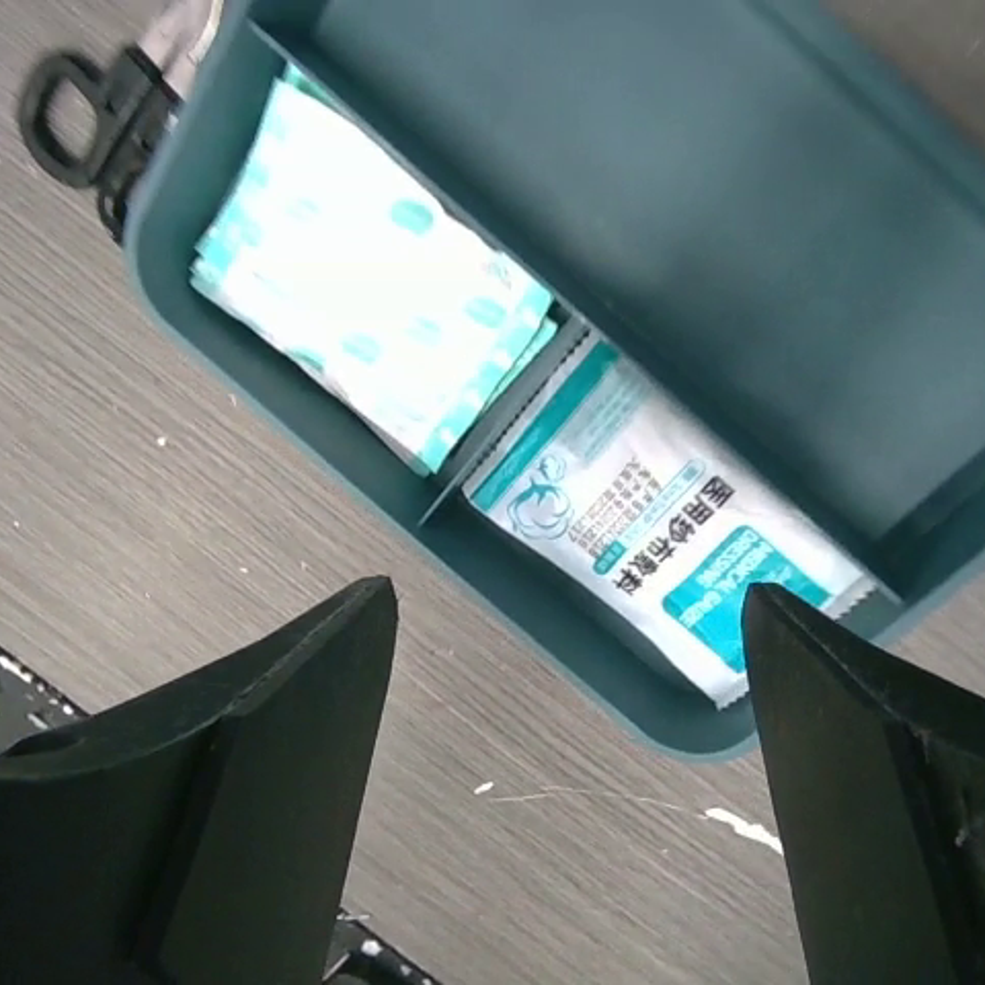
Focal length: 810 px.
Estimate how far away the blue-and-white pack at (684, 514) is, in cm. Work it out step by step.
Physical size ≈ 5.6 cm
Edges: (608, 603), (735, 455)
Size in the image = √((735 − 608)² + (603 − 455)²) = 195 px
Depth = focal length × physical size / size in the image = 810 × 5.6 / 195 = 23.3 cm
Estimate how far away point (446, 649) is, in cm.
26.3
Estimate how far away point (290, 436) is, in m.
0.218
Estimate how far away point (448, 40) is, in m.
0.197
